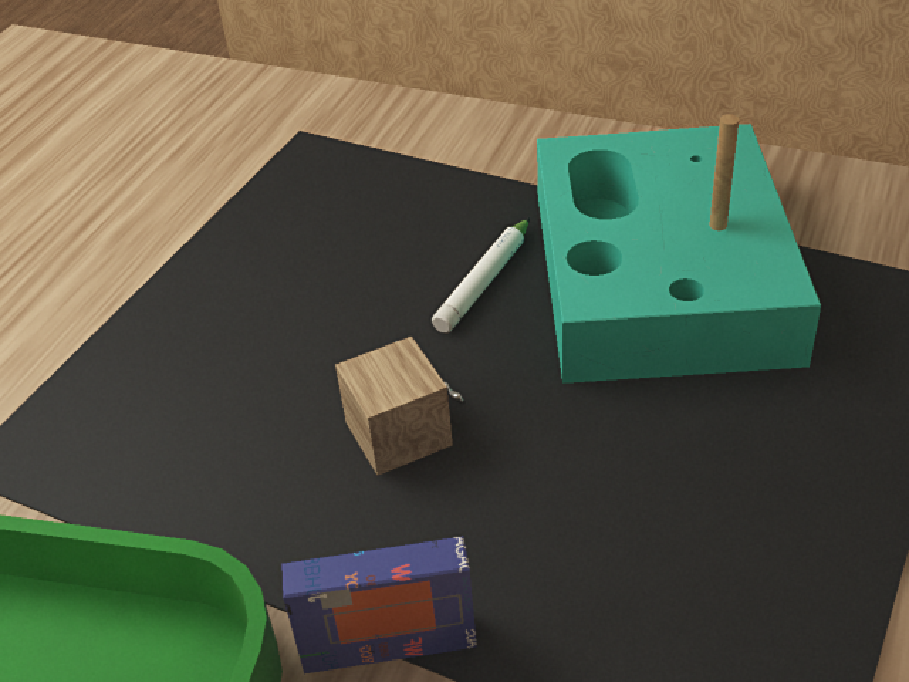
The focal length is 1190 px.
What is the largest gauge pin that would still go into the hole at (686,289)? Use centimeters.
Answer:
approximately 1.5cm
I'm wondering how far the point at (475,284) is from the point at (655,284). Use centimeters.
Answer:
approximately 9.0cm
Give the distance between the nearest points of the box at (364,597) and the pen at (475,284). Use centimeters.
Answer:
approximately 15.1cm
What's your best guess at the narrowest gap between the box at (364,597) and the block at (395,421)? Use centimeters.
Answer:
approximately 7.3cm
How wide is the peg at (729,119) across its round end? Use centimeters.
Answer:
approximately 0.8cm
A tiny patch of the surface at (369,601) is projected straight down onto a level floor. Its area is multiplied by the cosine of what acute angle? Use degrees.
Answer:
approximately 90 deg
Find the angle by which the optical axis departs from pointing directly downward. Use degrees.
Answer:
approximately 47 deg
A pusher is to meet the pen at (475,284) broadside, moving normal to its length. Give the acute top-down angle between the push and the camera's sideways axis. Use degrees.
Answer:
approximately 33 deg
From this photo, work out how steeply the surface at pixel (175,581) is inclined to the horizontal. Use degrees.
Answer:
approximately 90 deg
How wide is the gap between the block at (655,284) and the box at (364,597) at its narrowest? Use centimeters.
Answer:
approximately 12.4cm
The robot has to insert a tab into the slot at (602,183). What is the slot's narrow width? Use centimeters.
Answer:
approximately 3.0cm
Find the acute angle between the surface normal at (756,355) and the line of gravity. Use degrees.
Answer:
approximately 90 deg
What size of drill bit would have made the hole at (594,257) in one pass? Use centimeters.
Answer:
approximately 2.5cm
